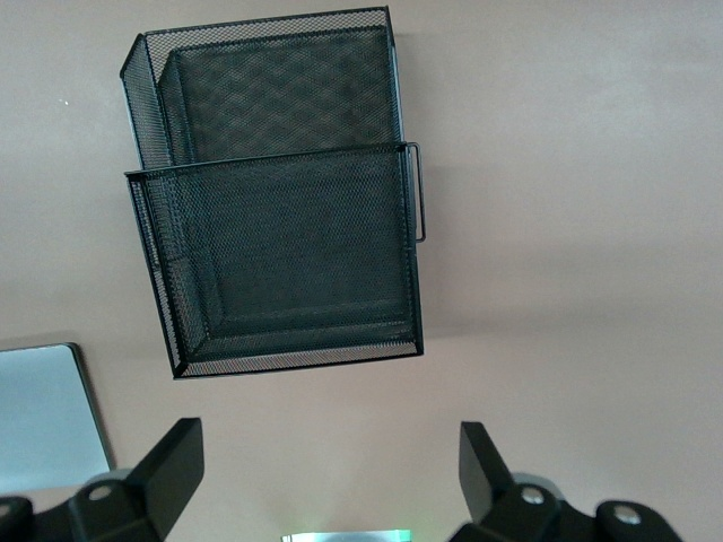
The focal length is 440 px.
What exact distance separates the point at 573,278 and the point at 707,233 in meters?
0.17

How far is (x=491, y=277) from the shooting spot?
0.56 metres

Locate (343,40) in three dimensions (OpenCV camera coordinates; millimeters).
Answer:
(-23, -261, 487)

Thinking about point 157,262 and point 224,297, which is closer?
point 157,262

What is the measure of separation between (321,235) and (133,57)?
260 millimetres

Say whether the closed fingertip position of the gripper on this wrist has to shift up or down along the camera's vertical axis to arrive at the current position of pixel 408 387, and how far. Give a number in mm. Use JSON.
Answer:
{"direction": "down", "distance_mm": 97}

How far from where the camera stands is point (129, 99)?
1.279 feet

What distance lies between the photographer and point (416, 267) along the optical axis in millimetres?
419

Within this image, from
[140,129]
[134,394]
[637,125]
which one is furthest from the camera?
[134,394]

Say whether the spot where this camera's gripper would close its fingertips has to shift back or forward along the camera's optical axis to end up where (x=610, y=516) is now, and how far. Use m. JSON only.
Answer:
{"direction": "back", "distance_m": 0.065}

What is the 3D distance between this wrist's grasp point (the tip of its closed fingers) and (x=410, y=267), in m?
0.27

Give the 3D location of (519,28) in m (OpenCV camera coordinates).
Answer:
(0.173, -0.274, 0.486)

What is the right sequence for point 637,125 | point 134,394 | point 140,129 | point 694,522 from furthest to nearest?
1. point 694,522
2. point 134,394
3. point 637,125
4. point 140,129

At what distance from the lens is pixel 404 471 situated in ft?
2.07

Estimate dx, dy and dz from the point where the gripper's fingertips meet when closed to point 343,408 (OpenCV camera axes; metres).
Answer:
(-0.017, 0.127, 0.440)

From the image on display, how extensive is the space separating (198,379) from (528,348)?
447mm

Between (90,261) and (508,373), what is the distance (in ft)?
1.85

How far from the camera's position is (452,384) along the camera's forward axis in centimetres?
59.5

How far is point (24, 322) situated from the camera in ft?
1.87

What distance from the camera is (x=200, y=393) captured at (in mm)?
597

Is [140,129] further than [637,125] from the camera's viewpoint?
No

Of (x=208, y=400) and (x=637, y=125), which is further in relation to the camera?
(x=208, y=400)

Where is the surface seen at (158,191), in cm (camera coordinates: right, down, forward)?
(-19.7, -7.8, 41.6)

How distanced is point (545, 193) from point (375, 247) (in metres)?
0.22

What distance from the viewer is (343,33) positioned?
48.6 centimetres

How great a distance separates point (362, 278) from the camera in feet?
1.80

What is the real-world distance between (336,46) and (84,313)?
462mm
